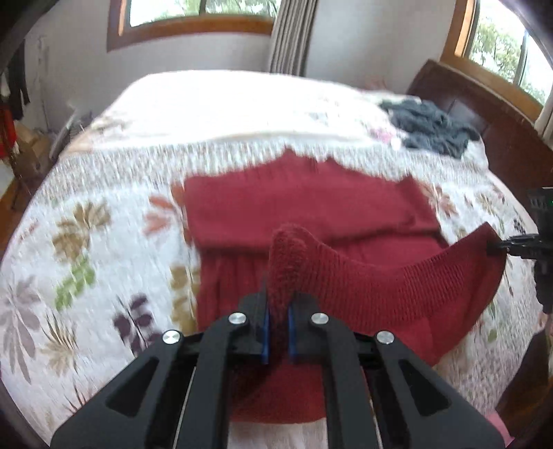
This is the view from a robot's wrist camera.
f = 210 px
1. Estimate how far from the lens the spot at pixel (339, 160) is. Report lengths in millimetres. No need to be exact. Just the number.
508
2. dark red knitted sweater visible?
Yes.
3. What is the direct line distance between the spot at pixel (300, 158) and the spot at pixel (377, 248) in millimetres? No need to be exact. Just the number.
254
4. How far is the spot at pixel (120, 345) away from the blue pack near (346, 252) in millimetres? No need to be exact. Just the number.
No blue pack in this image.
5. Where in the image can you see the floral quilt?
(103, 241)
